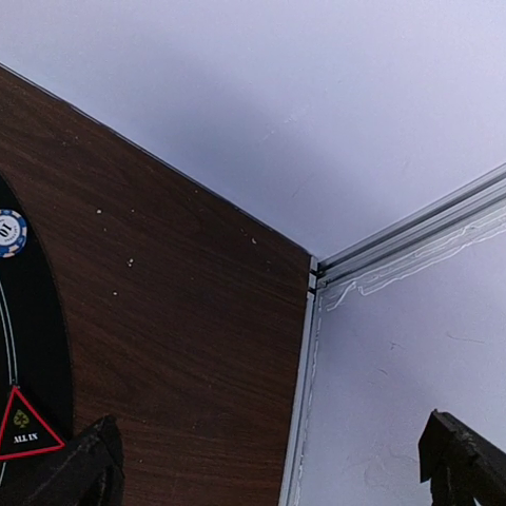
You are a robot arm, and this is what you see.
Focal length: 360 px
In the wrist camera image, what side-to-side and up-down translation aligns the tool tip with the white-blue chip at pixel [5, 227]? Roughly is fine.
Left by 22 cm and up by 1 cm

Approach-axis distance from fingertips to the white-blue chip at pixel [5, 227], please. Roughly is fine.
17 cm

